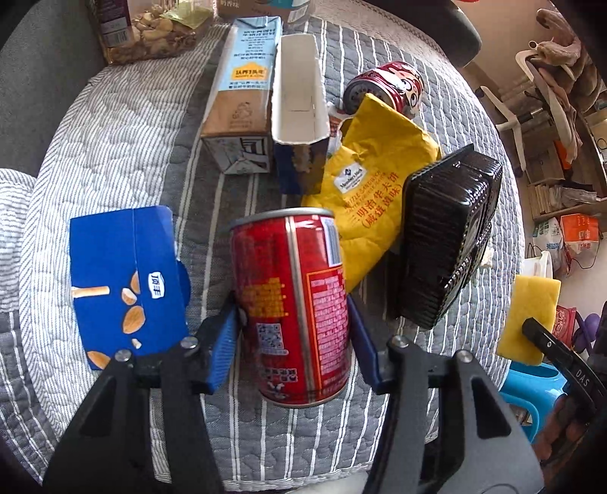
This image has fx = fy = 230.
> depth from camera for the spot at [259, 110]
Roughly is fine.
0.10 m.
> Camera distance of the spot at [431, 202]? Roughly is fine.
0.09 m.
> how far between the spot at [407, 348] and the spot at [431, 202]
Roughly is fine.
0.07 m.
